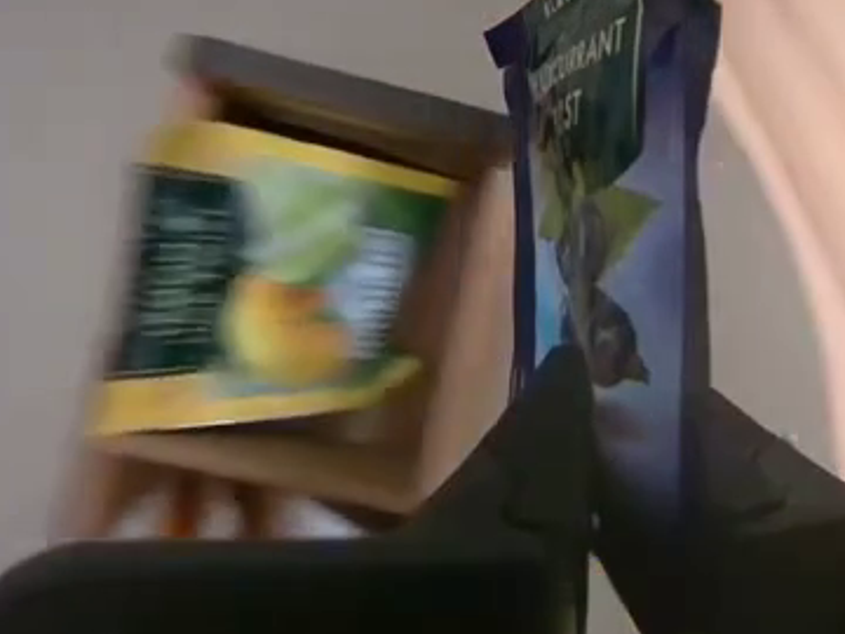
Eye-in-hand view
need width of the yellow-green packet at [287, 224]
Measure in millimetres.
57 millimetres wide.
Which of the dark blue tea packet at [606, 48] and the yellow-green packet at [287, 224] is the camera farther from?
The yellow-green packet is more distant.
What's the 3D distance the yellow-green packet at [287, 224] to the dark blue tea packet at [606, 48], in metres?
Approximately 0.099 metres.
